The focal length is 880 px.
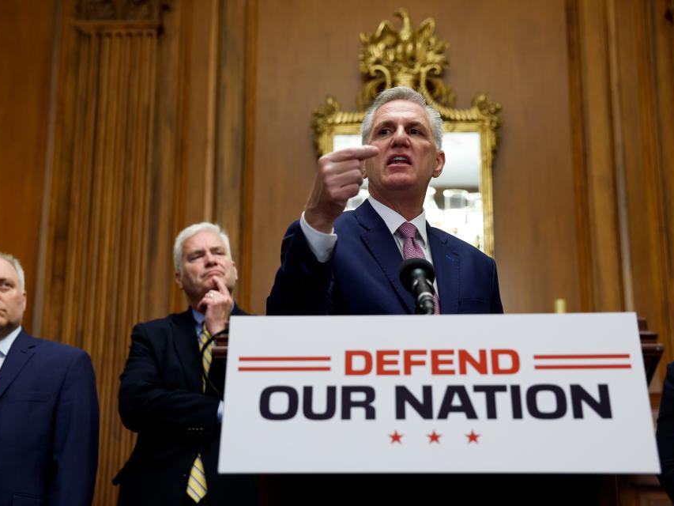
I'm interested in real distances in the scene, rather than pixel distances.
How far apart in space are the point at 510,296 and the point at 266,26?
1997 millimetres

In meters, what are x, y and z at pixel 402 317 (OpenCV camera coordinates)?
(0.11, 0.11, 1.52)

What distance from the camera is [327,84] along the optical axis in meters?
4.78

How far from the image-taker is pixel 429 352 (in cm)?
150

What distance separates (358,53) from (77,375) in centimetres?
246

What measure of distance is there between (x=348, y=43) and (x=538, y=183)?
1284mm

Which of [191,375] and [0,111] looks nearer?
[191,375]

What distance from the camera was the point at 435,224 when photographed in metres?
4.51

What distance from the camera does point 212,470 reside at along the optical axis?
2.85 m

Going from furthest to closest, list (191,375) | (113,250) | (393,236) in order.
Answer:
(113,250) → (191,375) → (393,236)

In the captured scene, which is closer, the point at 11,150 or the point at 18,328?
the point at 18,328

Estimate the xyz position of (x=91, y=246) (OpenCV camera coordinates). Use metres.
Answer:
(-1.27, -0.03, 4.54)

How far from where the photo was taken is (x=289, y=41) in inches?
192

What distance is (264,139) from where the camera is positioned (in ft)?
15.6

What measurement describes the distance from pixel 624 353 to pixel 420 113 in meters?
1.06

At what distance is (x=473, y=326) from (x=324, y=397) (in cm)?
28

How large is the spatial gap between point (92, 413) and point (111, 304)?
132 cm

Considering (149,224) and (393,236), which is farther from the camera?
(149,224)

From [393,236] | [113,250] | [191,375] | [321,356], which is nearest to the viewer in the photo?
[321,356]

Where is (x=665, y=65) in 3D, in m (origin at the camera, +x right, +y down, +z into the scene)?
(1.73, -0.99, 4.63)

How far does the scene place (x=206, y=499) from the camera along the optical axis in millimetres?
2821

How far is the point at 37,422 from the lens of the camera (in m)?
3.08

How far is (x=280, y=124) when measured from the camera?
15.6ft
